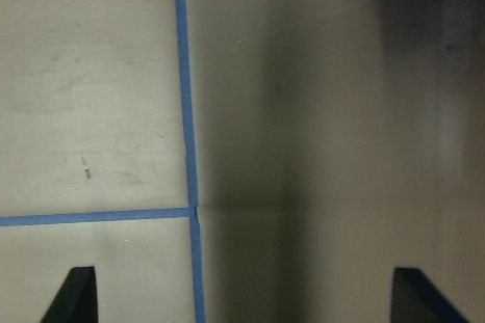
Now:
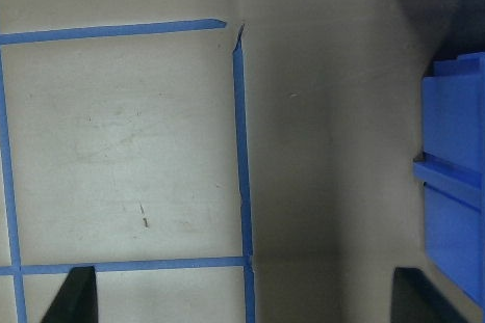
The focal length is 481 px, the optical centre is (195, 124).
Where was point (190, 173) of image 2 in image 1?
[133, 123]
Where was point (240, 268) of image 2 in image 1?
[186, 219]
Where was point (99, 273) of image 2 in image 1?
[41, 226]
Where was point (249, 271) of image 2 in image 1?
[195, 222]
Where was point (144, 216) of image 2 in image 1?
[86, 167]
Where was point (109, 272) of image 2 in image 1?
[52, 225]
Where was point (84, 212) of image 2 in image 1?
[23, 164]
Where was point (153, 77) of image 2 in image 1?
[91, 21]
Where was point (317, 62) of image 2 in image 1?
[265, 6]
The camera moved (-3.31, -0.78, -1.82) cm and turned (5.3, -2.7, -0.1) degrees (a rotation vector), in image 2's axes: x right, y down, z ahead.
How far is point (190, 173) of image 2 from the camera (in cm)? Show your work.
In image 1: (133, 123)
Lens distortion: small
Without the rotation = (133, 123) rotated by (-5.3, 2.7, 0.1) degrees = (156, 167)
Disparity in x = 156 - 190 = -34 px
Pixels from centre = 156 - 195 = -39 px
Depth = (focal length · move right - pixels from centre · move ahead) / disparity = (481 · (-3.31) - (-39) · (-1.82)) / (-34) = (-1592.11 - 70.98) / (-34) = -1663.09 / (-34) = 48.9 cm
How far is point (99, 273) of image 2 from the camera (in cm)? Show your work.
In image 1: (41, 226)
Lens distortion: small
Without the rotation = (41, 226) rotated by (-5.3, 2.7, 0.1) degrees = (62, 272)
Disparity in x = 62 - 99 = -37 px
Pixels from centre = 62 - 195 = -133 px
Depth = (focal length · move right - pixels from centre · move ahead) / disparity = (481 · (-3.31) - (-133) · (-1.82)) / (-37) = (-1592.11 - 242.06) / (-37) = -1834.17 / (-37) = 49.6 cm
